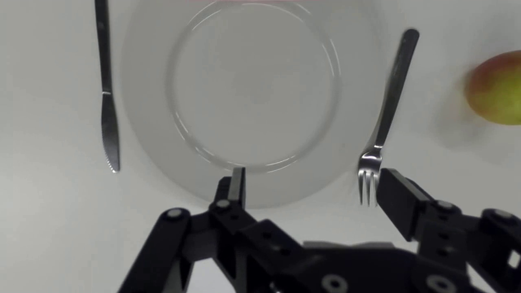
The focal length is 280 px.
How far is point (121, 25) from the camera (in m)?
0.281
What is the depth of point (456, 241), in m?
0.088
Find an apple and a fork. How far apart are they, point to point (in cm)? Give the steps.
Apple: pixel (496, 89), depth ~ 25.5 cm
Fork: pixel (386, 116), depth ~ 31.1 cm
Offset in the image plane ~ 7.6 cm
Depth offset = 31.1 - 25.5 = 5.6 cm
Distance = sqrt(offset in the image plane**2 + depth offset**2) = sqrt(7.6**2 + 5.6**2) = 9.4 cm
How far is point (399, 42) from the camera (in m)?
0.290
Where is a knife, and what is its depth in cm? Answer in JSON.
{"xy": [106, 85], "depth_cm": 29.7}
